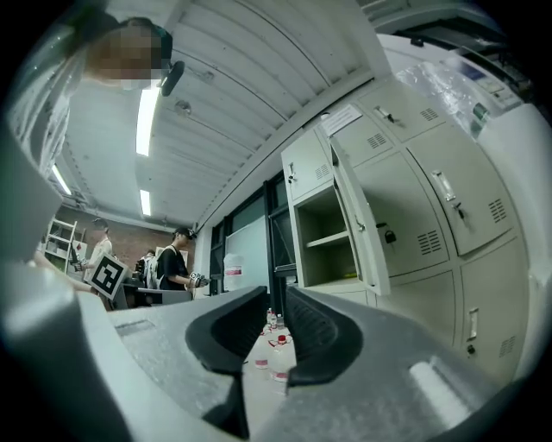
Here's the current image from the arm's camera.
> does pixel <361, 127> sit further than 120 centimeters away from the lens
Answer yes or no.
No.
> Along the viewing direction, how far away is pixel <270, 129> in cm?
172 centimeters.
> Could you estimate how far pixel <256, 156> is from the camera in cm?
205 centimeters.
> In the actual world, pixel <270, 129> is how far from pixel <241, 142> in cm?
49 centimeters.
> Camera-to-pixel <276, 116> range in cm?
152 centimeters.
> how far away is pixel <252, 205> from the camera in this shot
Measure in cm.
274 centimeters.
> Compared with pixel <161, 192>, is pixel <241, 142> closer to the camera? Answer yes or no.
Yes.
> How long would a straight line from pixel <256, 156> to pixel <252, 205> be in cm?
104 centimeters.
